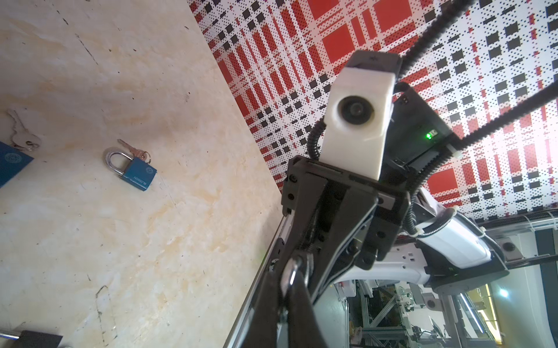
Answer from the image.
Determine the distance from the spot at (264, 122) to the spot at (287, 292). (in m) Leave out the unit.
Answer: 0.647
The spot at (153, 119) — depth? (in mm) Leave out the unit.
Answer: 347
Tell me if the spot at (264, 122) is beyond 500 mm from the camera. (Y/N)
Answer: Y
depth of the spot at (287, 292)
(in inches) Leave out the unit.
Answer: 3.2
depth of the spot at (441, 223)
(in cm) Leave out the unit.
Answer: 26.4
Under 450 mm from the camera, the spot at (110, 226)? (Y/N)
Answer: Y
